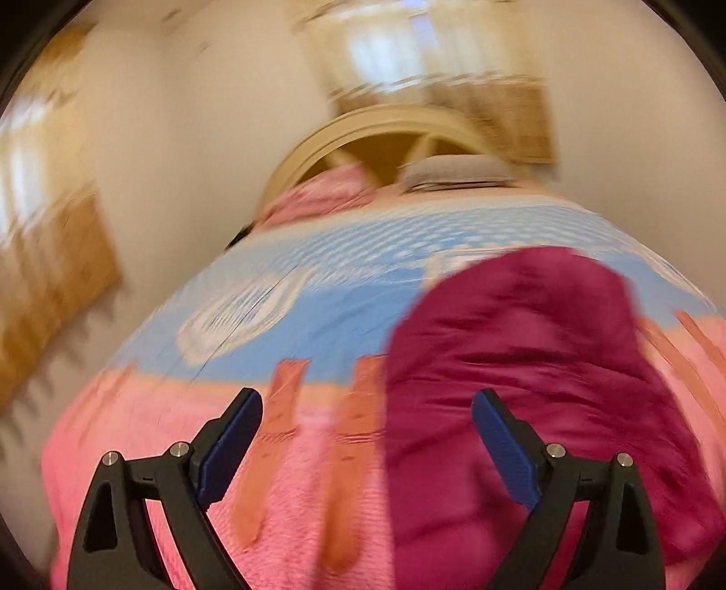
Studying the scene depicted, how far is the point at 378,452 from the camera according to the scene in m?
0.258

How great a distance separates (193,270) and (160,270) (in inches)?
11.84

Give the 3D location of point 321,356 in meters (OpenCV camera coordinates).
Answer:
(-0.064, 0.064, 0.409)

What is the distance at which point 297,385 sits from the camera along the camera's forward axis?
0.366 m

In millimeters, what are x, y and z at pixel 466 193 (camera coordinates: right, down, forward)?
(488, -570, 1196)

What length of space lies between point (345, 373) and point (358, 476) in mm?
155

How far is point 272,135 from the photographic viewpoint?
1471 millimetres

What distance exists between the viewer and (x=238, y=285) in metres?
0.745

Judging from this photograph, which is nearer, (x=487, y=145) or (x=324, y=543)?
(x=324, y=543)

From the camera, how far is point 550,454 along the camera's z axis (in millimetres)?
61

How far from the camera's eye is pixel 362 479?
23.2cm

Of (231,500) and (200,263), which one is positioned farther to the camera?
(200,263)

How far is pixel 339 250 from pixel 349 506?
681mm

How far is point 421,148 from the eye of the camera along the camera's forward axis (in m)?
1.381

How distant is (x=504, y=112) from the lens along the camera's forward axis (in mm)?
1144

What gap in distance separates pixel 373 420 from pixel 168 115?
2299 mm

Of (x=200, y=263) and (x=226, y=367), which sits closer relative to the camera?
(x=226, y=367)
